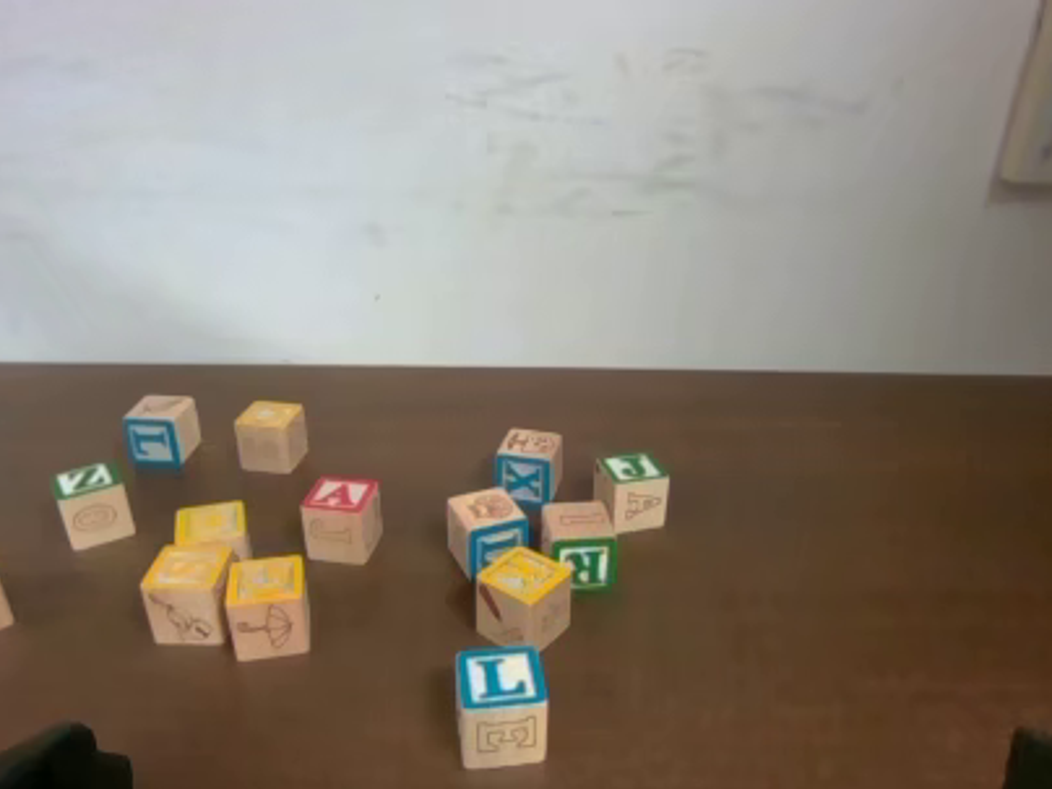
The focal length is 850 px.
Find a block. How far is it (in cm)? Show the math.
Pixel: (503, 678)
Edges: (499, 650), (507, 764)
Size in the image = √((507 − 499)² + (764 − 650)²) = 114 px
Physical size ≈ 4.1 cm
Distance = focal length × physical size / size in the image = 850 × 4.1 / 114 = 30.6 cm
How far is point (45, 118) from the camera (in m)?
0.55
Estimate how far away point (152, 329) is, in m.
0.62
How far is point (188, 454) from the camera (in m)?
0.50
